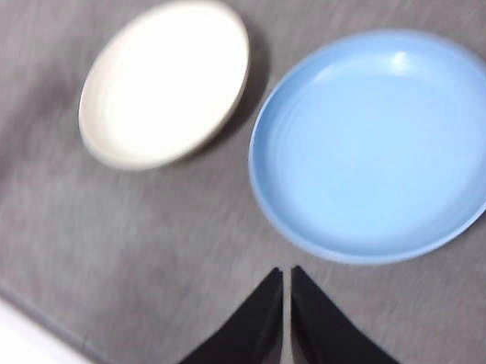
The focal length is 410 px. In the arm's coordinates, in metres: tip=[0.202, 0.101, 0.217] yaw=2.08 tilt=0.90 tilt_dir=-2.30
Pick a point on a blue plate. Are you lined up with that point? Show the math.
Blue plate: pixel (382, 148)
Going straight down, the gripper lands at: (393, 344)
Error right in the image ≈ 0.009 m (measured parallel to the ground, though from here the point appears left of the landing spot)
Error up in the image ≈ 0.148 m
Image right, in the arm's axes = (cos(yaw), sin(yaw)) = (cos(2.08), sin(2.08)) = (-0.487, 0.873)
Image up, in the arm's axes = (-sin(yaw), cos(yaw)) = (-0.873, -0.487)
Move = error right × image right + error up × image up = 0.009 × (-0.487, 0.873) + 0.148 × (-0.873, -0.487) = (-0.134, -0.064) m
Goal = tip + move = (0.202, 0.101) + (-0.134, -0.064) = (0.068, 0.037) m
Distance to move = √((-0.134)² + (-0.064)²) = 0.148 m
Lined up (within 0.02 m)? 0.148 ≥ 0.02, so no
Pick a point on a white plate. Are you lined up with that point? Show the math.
White plate: pixel (163, 85)
Going straight down, the gripper lands at: (393, 344)
Error right in the image ≈ -0.212 m
Error up in the image ≈ 0.266 m
Image right, in the arm's axes = (cos(yaw), sin(yaw)) = (cos(2.08), sin(2.08)) = (-0.487, 0.873)
Image up, in the arm's axes = (-sin(yaw), cos(yaw)) = (-0.873, -0.487)
Move = error right × image right + error up × image up = -0.212 × (-0.487, 0.873) + 0.266 × (-0.873, -0.487) = (-0.129, -0.315) m
Goal = tip + move = (0.202, 0.101) + (-0.129, -0.315) = (0.073, -0.214) m
Distance to move = √((-0.129)² + (-0.315)²) = 0.340 m
Lined up (within 0.02 m)? 0.340 ≥ 0.02, so no
